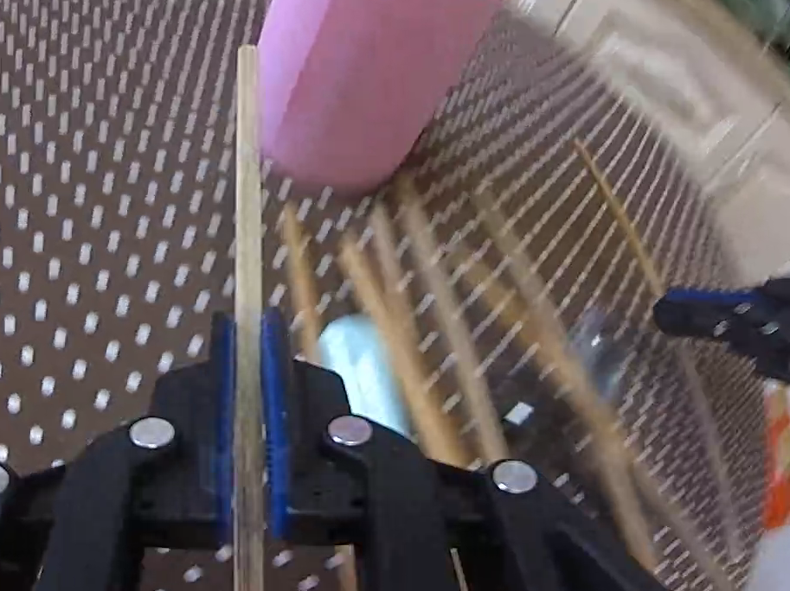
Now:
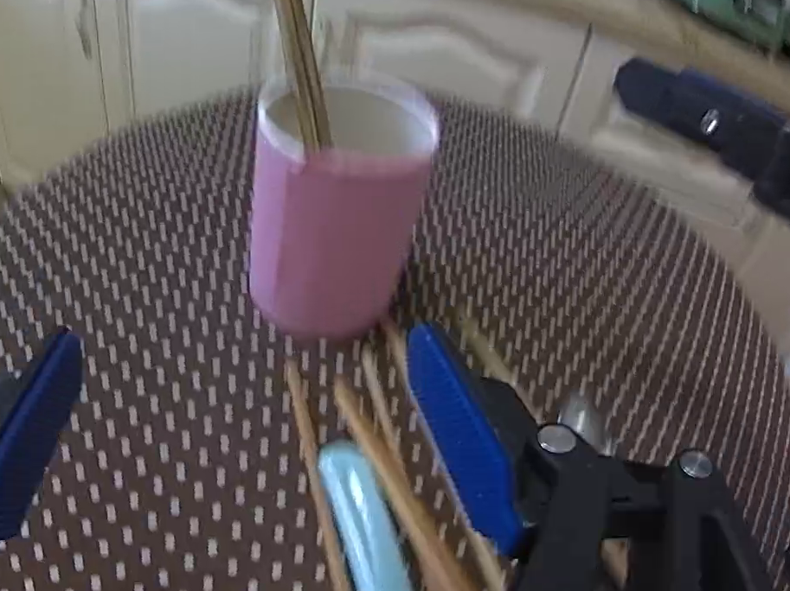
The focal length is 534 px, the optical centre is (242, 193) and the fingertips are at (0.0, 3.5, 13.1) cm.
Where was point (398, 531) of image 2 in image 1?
[413, 430]
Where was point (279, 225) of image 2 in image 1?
[313, 29]
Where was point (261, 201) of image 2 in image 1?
[288, 1]
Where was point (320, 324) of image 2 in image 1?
[327, 170]
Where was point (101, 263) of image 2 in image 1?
[62, 64]
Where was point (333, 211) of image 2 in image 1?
[385, 20]
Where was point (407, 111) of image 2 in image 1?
out of view
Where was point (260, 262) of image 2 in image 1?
[269, 80]
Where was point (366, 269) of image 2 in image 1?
[397, 111]
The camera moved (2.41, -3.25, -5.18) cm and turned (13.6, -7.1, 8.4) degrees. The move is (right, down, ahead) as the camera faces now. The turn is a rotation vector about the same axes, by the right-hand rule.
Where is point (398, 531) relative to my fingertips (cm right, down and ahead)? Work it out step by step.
In image 1: (413, 430)
Lens distortion: large, but it has little effect on this depth
Without the rotation = (413, 430) rotated by (-13.6, 7.1, -8.4) degrees = (574, 583)
Parallax in x = 574 - 398 = 176 px
Pixels from centre = 574 - 242 = 332 px
Depth = (focal length * move right - pixels from centre * move ahead) / parallax = (534 * 2.41 - 332 * (-5.18)) / 176 = (1286.94 - (-1719.76)) / 176 = 3006.7 / 176 = 17.1 cm
Right of the camera: about 6.1 cm
Down from the camera: about 13.2 cm
From the fingertips = (right, down, depth) - fingertips = (6.1, 13.2, 17.1) - (0.0, 3.5, 13.1) = (6.1, 9.7, 4.0) cm
Would closing now pinch that exact spot? no
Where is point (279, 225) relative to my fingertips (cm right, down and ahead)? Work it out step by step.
In image 1: (313, 29)
Lens distortion: small
Without the rotation = (313, 29) rotated by (-13.6, 7.1, -8.4) degrees = (362, 145)
Parallax in x = 362 - 279 = 83 px
Pixels from centre = 362 - 242 = 120 px
Depth = (focal length * move right - pixels from centre * move ahead) / parallax = (534 * 2.41 - 120 * (-5.18)) / 83 = (1286.94 - (-621.6)) / 83 = 1908.54 / 83 = 23.0 cm
Right of the camera = (x - centre x) * depth / focal length = (279 - 242) * 23.0 / 534 = 1.6 cm
Down from the camera = (y - centre y) * depth / focal length = (225 - 193) * 23.0 / 534 = 1.4 cm
From the fingertips = (right, down, depth) - fingertips = (1.6, 1.4, 23.0) - (0.0, 3.5, 13.1) = (1.6, -2.1, 9.9) cm
Would closing now pinch that exact spot? no
